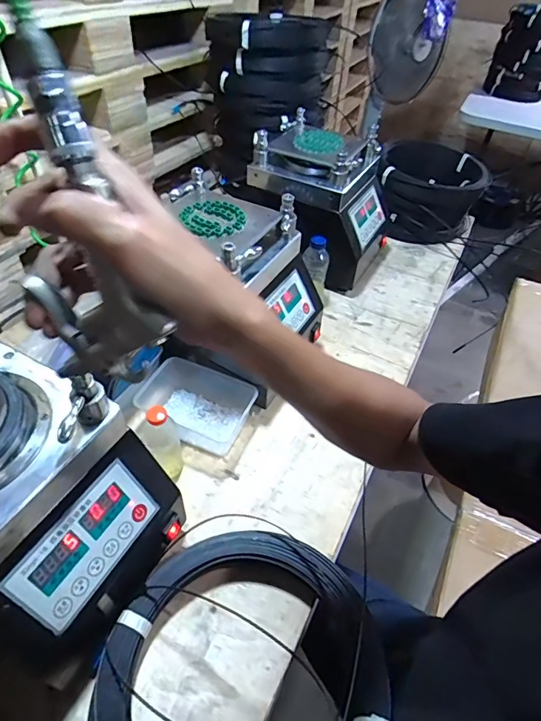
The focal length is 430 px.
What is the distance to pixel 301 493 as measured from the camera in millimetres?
663

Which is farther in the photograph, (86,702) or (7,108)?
(7,108)

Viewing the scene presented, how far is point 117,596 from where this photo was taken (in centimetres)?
50.7

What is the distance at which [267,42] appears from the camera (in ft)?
3.333

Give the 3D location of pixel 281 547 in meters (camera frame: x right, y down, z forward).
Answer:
(0.014, 0.240, 0.558)

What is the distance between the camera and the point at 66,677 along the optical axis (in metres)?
0.454

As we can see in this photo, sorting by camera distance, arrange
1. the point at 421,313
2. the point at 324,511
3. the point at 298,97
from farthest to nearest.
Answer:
the point at 298,97
the point at 421,313
the point at 324,511

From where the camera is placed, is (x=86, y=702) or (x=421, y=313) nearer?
(x=86, y=702)

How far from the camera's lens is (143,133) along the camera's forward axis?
112.4cm

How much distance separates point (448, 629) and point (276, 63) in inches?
46.66

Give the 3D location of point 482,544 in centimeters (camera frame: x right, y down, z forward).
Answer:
(37.2, 32.4, 76.1)

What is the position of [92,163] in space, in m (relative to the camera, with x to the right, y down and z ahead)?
(-0.091, -0.100, 0.221)

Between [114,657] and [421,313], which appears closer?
[114,657]

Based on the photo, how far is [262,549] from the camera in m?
0.554

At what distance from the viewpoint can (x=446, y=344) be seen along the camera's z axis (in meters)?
2.068

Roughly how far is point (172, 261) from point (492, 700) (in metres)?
0.307

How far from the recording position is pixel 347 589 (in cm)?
53.3

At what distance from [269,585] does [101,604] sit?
20.6cm

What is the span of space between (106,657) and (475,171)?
1.443 meters

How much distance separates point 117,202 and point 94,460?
0.319m

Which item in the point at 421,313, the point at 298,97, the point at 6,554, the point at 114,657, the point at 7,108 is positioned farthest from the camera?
the point at 298,97

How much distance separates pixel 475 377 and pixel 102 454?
1.856m

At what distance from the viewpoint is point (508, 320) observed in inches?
49.23
